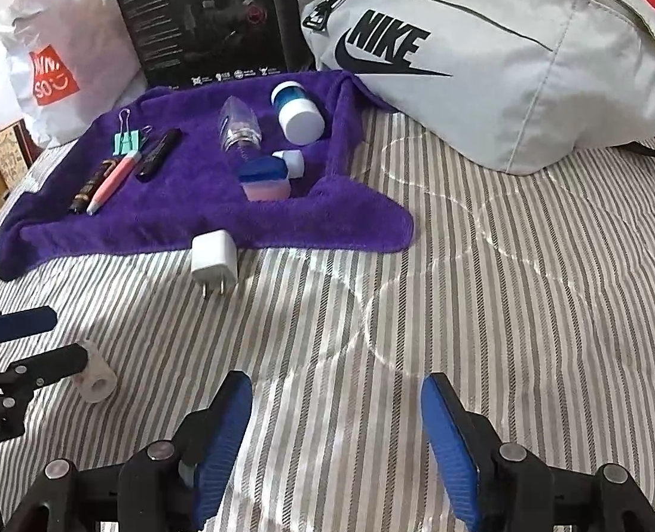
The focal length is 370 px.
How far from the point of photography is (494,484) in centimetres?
6.5

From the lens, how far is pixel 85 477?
0.064 metres

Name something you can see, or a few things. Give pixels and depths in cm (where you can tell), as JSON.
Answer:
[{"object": "black headset box", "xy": [204, 5], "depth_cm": 34.1}, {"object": "grey Nike bag", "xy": [508, 58], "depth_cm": 19.9}, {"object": "white shopping bag", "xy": [48, 52]}]

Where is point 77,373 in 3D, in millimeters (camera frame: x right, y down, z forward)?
(-154, 63, 181)

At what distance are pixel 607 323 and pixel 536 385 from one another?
2.88 inches

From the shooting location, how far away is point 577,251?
0.220m

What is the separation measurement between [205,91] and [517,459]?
16.81 inches

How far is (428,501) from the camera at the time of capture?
0.477ft

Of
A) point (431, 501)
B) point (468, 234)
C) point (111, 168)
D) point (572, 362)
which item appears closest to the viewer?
point (431, 501)

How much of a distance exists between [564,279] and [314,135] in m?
0.233

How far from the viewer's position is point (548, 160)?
0.860 ft

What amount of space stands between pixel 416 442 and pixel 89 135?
0.477 m

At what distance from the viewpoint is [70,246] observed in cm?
27.3

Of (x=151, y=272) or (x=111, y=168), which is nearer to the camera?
(x=151, y=272)

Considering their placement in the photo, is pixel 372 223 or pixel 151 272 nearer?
pixel 372 223

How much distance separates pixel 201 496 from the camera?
6.7cm

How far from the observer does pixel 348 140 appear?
284mm

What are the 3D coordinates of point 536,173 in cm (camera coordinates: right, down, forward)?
(18.1, -8.3, 27.6)
